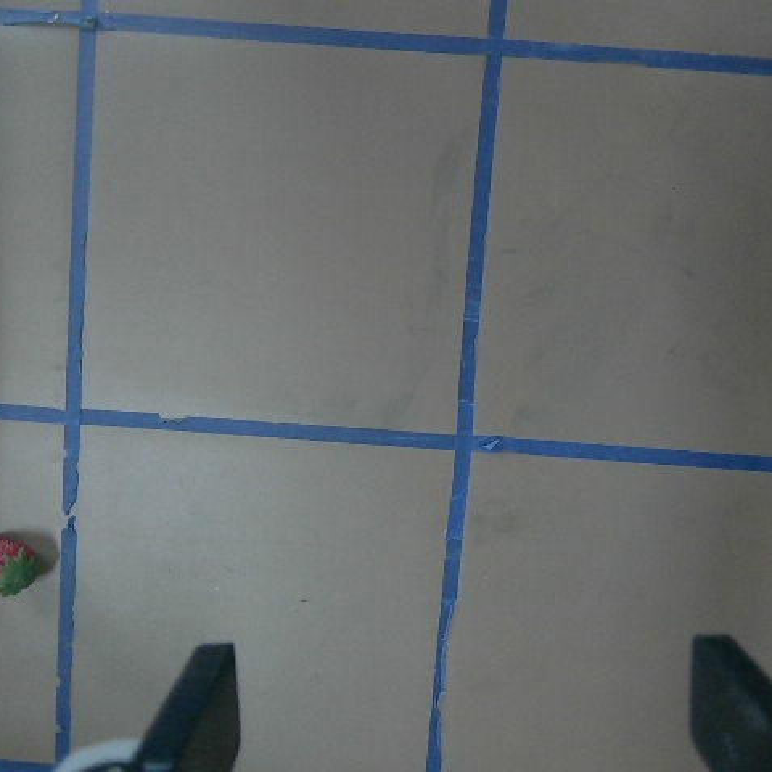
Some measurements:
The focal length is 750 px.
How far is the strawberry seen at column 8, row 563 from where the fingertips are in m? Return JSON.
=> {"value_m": 0.388}
